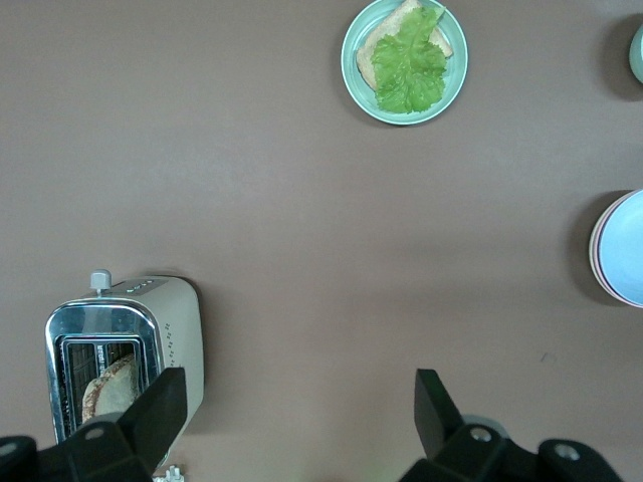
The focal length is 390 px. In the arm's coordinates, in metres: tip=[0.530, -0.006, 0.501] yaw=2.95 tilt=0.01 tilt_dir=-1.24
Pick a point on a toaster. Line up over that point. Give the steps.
Toaster: pixel (142, 321)
Where the gripper would land: (321, 259)
Offset right in the picture ≈ -0.232 m
Offset up in the picture ≈ -0.060 m
Picture right, in the arm's axes = (cos(yaw), sin(yaw)) = (cos(2.95), sin(2.95)) = (-0.982, 0.190)
Picture up, in the arm's axes = (-sin(yaw), cos(yaw)) = (-0.190, -0.982)
Move = offset right × picture right + offset up × picture up = -0.232 × (-0.982, 0.190) + (-0.060) × (-0.190, -0.982) = (0.239, 0.015) m
Goal = tip + move = (0.530, -0.006) + (0.239, 0.015) = (0.769, 0.009) m
Distance to move = √(0.239² + 0.015²) = 0.239 m
Lined up before the move (within 0.02 m)? 0.239 ≥ 0.02, so no
